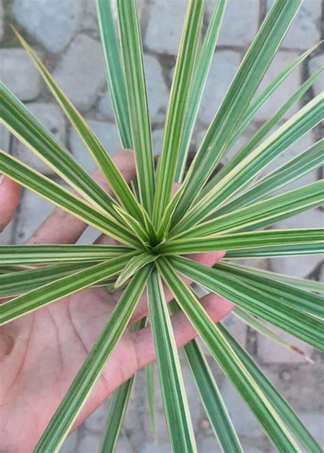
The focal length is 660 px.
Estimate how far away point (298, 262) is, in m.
0.876
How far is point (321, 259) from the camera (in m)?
0.874
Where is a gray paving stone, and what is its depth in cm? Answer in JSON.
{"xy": [81, 72], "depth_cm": 87.8}
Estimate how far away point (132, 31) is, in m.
0.553
